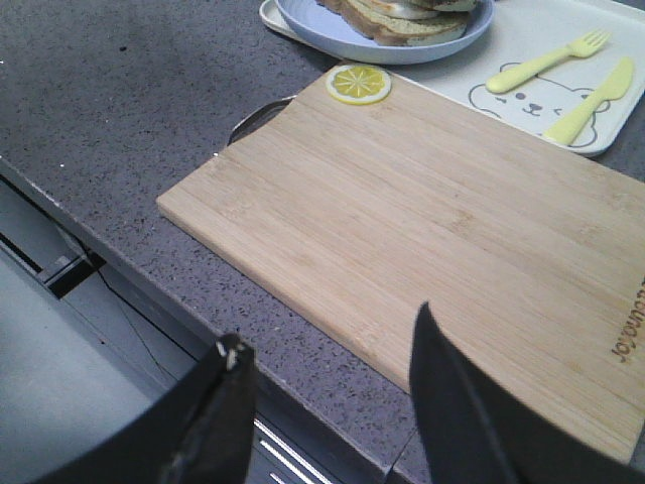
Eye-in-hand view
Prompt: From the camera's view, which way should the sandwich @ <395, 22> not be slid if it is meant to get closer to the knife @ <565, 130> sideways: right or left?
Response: Left

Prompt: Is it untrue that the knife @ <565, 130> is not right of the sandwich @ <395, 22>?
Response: Yes

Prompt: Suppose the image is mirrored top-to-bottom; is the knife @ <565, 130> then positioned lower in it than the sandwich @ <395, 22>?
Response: No

